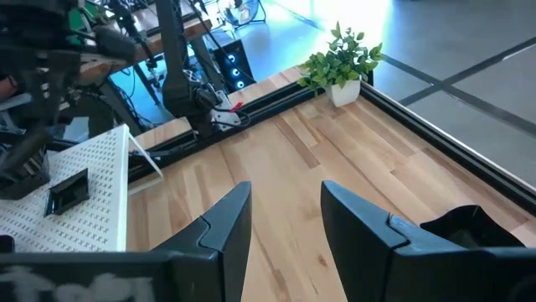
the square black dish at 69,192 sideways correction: Left 297 millimeters
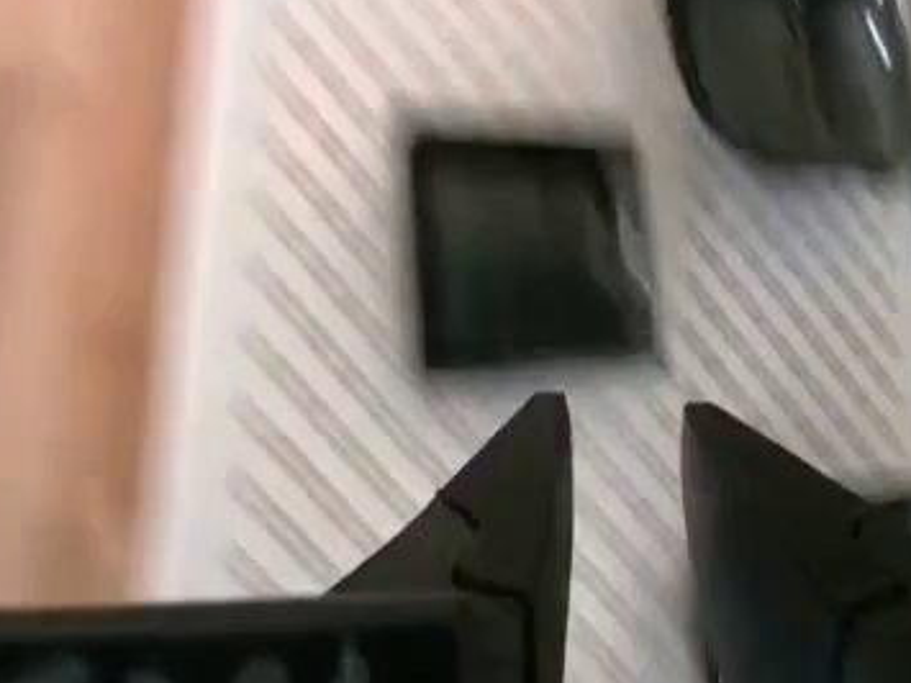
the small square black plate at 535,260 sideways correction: Left 17 millimeters
